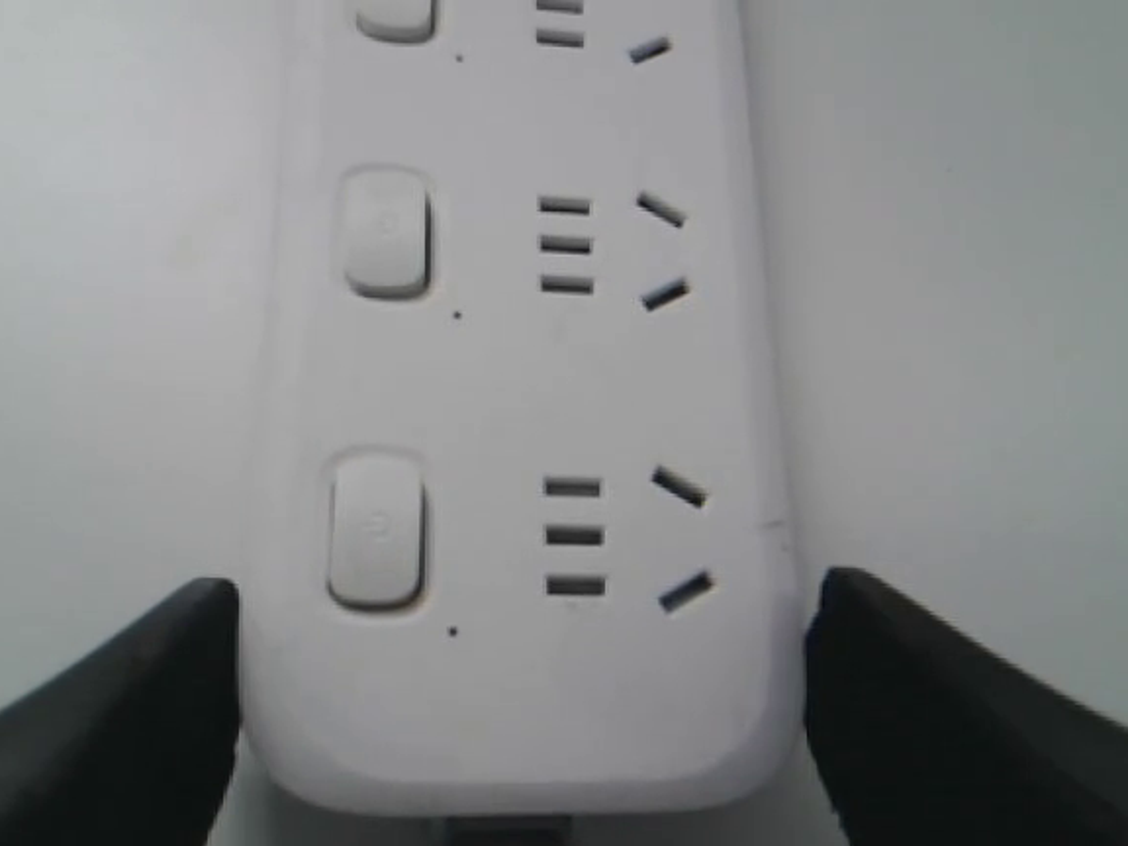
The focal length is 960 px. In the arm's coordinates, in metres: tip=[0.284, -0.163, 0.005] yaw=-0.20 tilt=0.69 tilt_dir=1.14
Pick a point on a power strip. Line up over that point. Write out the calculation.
Power strip: pixel (523, 392)
Spot straight below the gripper: (530, 683)
Gap right in the image ≈ -0.002 m
Gap up in the image ≈ 0.036 m
Image right, in the arm's axes = (cos(yaw), sin(yaw)) = (cos(-0.20), sin(-0.20)) = (0.980, -0.199)
Image up, in the arm's axes = (-sin(yaw), cos(yaw)) = (0.199, 0.980)
Move = gap right * image right + gap up * image up = -0.002 * (0.980, -0.199) + 0.036 * (0.199, 0.980) = (0.005, 0.036) m
Goal = tip + move = (0.284, -0.163) + (0.005, 0.036) = (0.289, -0.127) m
Length of the move = sqrt(0.005^2 + 0.036^2) = 0.036 m
Lined up before moving (within 0.02 m)? 0.036 >= 0.02, so no
